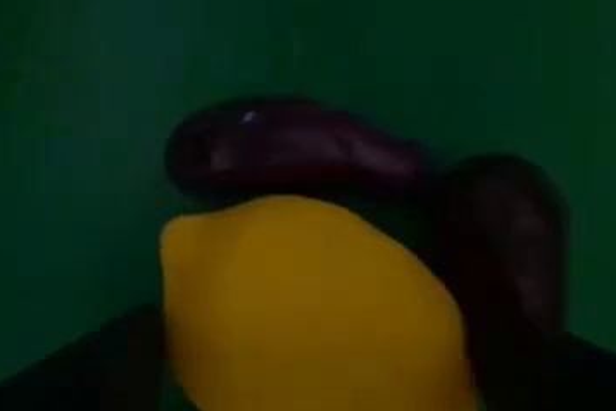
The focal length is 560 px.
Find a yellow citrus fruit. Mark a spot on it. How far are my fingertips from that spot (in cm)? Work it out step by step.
Where the fingertips would meet: pixel (325, 327), depth ≈ 10.9 cm
Yellow citrus fruit: pixel (308, 341), depth ≈ 8.9 cm
Forward = object depth − fingertip depth = 8.9 − 10.9 = -2.0 cm
Right of the fingertips ≈ -0.5 cm
Down from the fingertips ≈ -0.1 cm
Straight-line distance = √(forward² + right² + down²) = √((-2.0)² + (-0.5)² + (-0.1)²) = 2.1 cm
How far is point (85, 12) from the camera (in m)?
0.130
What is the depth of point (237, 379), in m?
0.092
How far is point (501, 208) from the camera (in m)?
0.109
